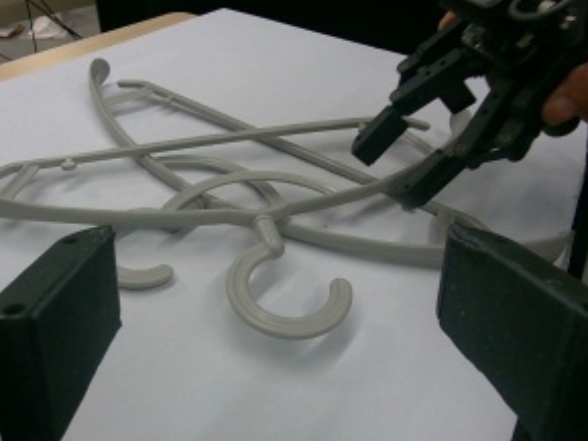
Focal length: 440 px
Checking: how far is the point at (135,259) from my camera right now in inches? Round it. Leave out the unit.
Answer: 10
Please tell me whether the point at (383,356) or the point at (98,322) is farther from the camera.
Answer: point at (383,356)
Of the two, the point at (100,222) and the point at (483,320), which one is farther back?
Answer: point at (100,222)
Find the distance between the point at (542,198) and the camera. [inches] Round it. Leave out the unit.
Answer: 14
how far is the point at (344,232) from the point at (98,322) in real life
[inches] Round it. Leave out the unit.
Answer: 9
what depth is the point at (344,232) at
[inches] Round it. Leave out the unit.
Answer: 12
